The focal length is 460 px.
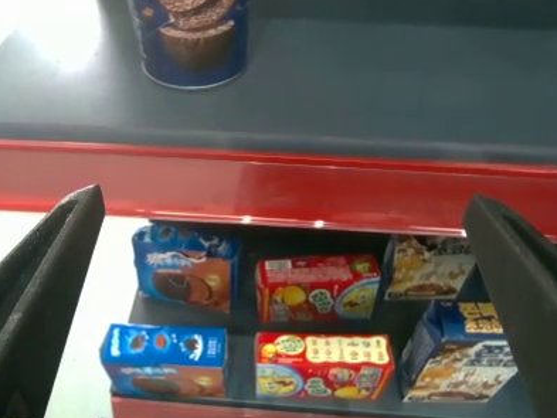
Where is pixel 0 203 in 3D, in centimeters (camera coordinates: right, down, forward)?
(-14.8, -0.3, 23.6)

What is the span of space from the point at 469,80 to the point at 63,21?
25.2 centimetres

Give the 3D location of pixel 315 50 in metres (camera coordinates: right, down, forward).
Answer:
(0.021, -0.093, 0.279)

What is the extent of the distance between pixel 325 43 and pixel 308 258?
282 millimetres

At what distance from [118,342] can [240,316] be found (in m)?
0.154

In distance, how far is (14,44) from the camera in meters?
0.277

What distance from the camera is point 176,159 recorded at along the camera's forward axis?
22.2 cm

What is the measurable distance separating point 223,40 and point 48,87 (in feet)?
0.323

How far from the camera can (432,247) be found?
52.5cm

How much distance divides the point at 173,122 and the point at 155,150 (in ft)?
0.059

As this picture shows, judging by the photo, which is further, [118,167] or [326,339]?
[326,339]

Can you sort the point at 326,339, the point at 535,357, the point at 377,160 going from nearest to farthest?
the point at 535,357 < the point at 377,160 < the point at 326,339

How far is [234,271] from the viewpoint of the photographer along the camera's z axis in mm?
521

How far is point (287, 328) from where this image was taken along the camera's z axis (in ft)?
1.764

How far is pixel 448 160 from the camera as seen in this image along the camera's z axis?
0.226 meters

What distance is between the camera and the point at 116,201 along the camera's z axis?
0.234 metres

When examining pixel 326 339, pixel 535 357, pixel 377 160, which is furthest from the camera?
pixel 326 339

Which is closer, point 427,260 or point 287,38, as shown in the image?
point 287,38

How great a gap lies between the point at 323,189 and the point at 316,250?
1.054 ft

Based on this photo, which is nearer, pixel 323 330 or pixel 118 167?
pixel 118 167

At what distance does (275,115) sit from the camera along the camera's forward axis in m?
0.235

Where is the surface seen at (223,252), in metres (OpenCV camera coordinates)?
(-0.062, 0.049, 0.508)

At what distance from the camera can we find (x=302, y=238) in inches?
21.91
